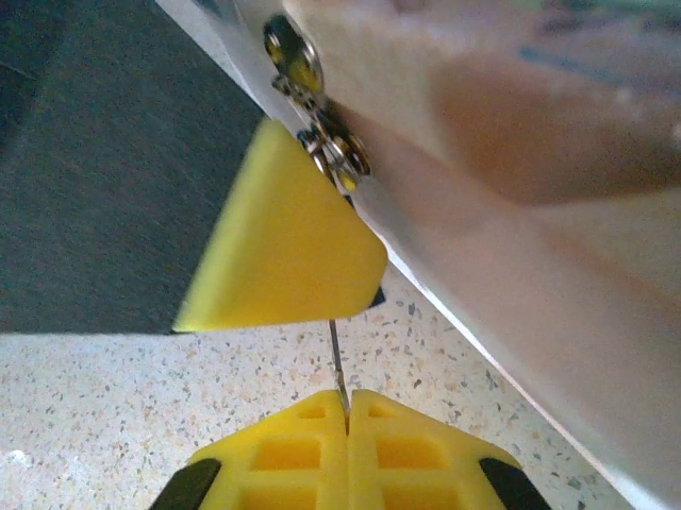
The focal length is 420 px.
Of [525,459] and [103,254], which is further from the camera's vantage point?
[525,459]

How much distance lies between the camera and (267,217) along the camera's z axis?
0.065 metres

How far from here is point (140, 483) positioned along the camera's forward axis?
0.189 metres

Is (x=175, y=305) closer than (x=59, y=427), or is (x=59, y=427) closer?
(x=175, y=305)

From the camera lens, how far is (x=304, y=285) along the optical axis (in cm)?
7.3

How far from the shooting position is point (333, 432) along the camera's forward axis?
72 millimetres

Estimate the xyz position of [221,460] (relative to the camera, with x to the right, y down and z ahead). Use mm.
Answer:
(-19, 31, 64)

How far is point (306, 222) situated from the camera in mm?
70

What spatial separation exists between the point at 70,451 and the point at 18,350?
11.0 cm

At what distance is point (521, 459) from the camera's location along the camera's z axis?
0.129 m

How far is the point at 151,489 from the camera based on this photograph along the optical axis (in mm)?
186

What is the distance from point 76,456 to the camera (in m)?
0.215

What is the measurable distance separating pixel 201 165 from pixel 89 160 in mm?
15

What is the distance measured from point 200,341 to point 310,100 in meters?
0.162

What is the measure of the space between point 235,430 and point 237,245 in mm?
143

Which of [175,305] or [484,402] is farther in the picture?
[484,402]

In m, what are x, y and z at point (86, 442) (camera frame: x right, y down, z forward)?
(-0.134, 0.096, 0.216)

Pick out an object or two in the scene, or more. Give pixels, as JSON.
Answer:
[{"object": "key", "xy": [336, 356]}]
